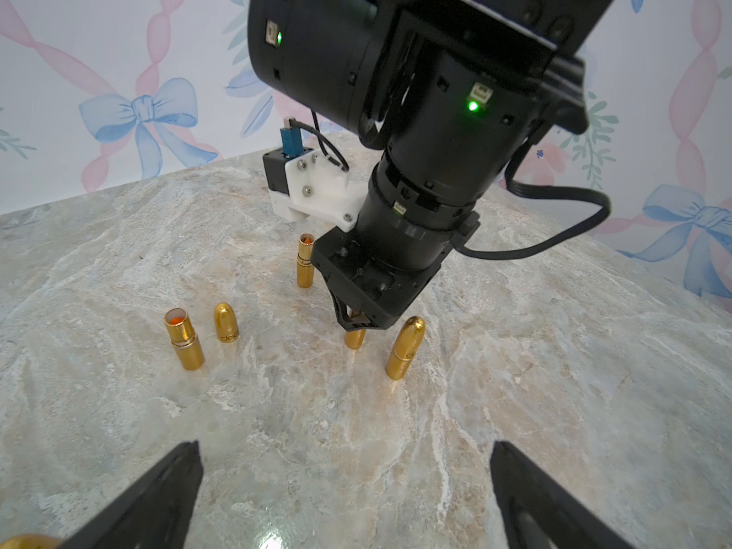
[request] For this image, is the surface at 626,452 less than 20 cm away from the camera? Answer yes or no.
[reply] no
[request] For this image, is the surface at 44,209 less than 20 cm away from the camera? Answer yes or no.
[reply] no
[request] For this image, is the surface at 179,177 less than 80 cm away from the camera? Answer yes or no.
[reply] yes
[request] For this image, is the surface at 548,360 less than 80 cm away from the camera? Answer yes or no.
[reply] yes
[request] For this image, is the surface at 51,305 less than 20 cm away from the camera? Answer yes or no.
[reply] no
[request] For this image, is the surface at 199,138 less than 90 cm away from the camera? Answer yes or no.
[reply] yes
